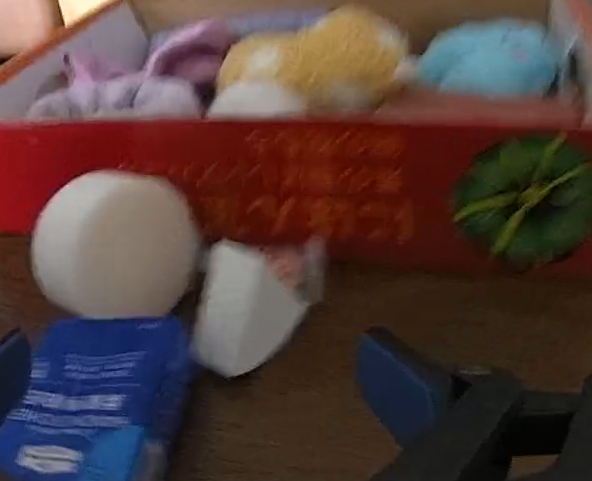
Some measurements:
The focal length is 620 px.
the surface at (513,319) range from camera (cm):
22.6
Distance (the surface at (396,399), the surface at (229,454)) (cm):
9.2
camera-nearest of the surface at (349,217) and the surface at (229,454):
surface at (229,454)
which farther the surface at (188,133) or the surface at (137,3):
surface at (137,3)
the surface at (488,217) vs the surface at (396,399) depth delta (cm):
10.8
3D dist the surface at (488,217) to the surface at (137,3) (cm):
34.3
